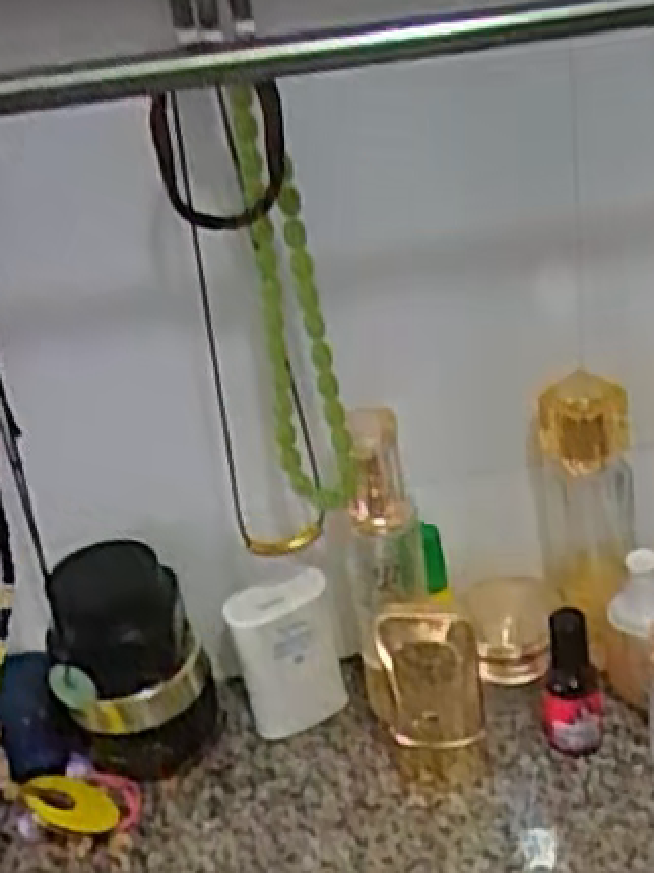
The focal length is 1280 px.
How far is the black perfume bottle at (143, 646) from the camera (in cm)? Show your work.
Endpoints: (83, 547), (173, 773)
Actual span ≈ 13.2 cm
Apparent span = √((173 − 83)² + (773 − 547)²) = 243 px
Distance from the camera = focal length × actual span / apparent span = 1280 × 13.2 / 243 = 69.5 cm
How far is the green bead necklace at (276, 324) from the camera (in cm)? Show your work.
Endpoints: (241, 84), (328, 510)
Actual span ≈ 20.0 cm
Apparent span = √((328 − 241)² + (510 − 84)²) = 435 px
Distance from the camera = focal length × actual span / apparent span = 1280 × 20.0 / 435 = 58.9 cm
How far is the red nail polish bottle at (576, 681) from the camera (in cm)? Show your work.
Endpoints: (571, 606), (571, 756)
Actual span ≈ 7.9 cm
Apparent span = 756 − 606 = 150 px
Distance from the camera = focal length × actual span / apparent span = 1280 × 7.9 / 150 = 67.4 cm
